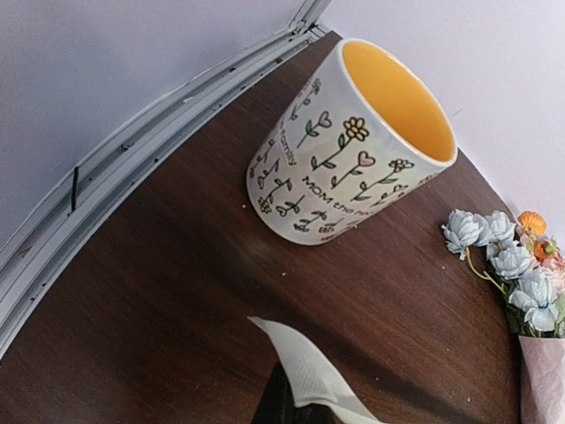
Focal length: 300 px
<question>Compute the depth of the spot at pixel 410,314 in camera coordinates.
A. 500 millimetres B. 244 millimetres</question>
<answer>B. 244 millimetres</answer>
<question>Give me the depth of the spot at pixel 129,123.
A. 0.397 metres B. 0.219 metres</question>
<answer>B. 0.219 metres</answer>
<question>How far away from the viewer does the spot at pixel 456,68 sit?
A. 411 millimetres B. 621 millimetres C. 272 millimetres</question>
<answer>A. 411 millimetres</answer>
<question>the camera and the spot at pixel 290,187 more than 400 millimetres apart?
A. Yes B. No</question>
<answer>B. No</answer>
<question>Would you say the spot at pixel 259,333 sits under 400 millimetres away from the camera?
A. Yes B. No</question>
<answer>A. Yes</answer>
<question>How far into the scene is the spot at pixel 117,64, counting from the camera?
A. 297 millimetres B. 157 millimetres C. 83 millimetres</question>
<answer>B. 157 millimetres</answer>
